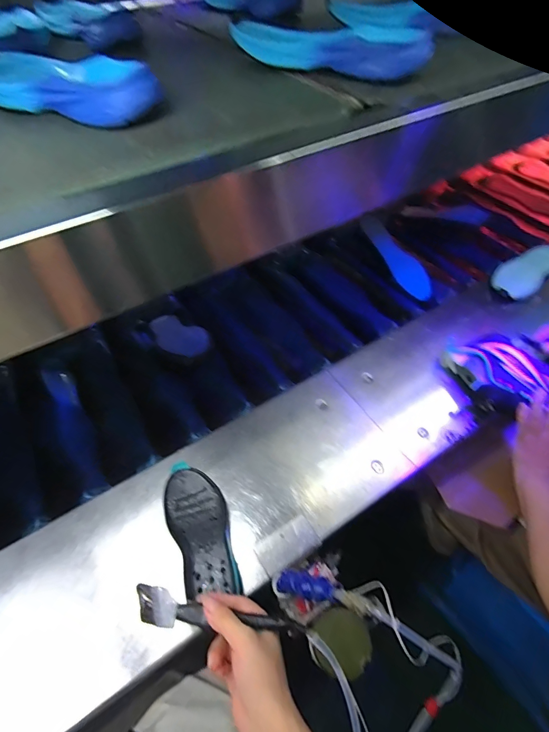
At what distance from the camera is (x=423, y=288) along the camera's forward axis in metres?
0.92

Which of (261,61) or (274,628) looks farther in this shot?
(261,61)

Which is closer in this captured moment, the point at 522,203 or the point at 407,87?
the point at 407,87

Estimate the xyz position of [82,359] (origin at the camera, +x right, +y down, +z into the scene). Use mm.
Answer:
(-413, -13, 799)

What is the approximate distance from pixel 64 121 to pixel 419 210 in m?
0.92

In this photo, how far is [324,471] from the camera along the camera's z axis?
0.60m

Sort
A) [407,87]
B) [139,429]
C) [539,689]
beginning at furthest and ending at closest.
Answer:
[539,689]
[139,429]
[407,87]

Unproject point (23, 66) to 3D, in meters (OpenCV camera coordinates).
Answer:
(-0.312, -0.372, 0.462)

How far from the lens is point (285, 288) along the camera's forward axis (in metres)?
0.89

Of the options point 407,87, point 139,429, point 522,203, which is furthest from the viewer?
point 522,203

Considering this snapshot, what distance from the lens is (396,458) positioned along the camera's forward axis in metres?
0.64

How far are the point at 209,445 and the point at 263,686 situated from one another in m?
0.35

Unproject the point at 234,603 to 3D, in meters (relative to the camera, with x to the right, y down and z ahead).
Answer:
(-0.040, 0.236, 0.369)

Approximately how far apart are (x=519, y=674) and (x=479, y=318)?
3.228 feet

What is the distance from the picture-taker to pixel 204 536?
0.52 m

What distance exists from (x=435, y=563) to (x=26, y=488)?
1.13 m

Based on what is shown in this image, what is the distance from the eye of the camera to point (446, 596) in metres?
1.12

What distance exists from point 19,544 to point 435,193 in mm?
1406

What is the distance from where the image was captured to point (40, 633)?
477 mm

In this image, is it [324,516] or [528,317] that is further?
[528,317]

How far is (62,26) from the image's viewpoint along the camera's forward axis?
0.66 m

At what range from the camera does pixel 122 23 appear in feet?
1.91

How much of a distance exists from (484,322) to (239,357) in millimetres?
536
